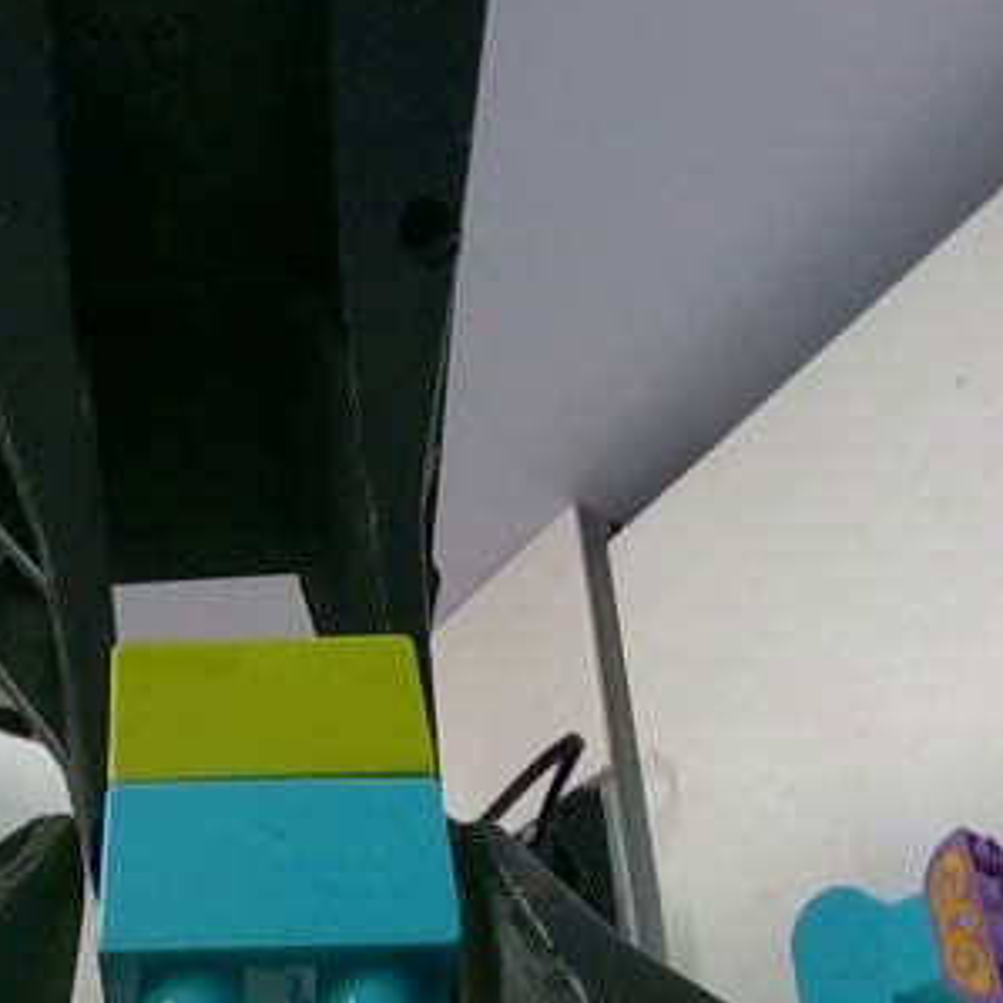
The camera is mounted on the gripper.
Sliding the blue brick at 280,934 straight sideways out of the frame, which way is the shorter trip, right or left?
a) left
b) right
a) left
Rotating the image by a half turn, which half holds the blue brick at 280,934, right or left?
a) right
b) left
a) right
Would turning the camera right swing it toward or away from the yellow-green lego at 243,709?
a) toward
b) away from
b) away from
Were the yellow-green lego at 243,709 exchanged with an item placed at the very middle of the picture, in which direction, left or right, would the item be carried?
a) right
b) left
b) left
